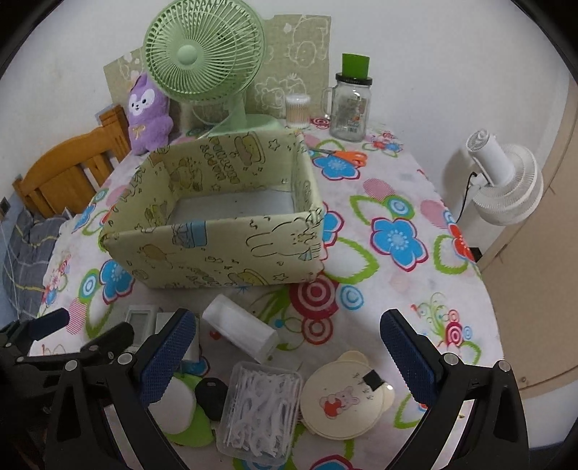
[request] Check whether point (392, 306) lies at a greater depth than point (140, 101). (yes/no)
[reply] no
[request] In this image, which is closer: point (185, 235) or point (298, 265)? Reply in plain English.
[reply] Of point (185, 235) and point (298, 265), nearest the camera position is point (185, 235).
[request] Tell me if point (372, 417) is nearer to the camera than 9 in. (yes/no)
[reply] yes
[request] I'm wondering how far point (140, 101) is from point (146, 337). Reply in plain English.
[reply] The estimated distance from point (140, 101) to point (146, 337) is 20.1 in.
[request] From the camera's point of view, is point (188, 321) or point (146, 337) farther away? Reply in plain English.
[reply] Of point (146, 337) and point (188, 321), the camera is farther from point (146, 337).
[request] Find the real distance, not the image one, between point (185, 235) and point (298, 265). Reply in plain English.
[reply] The distance of point (185, 235) from point (298, 265) is about 3.8 in.
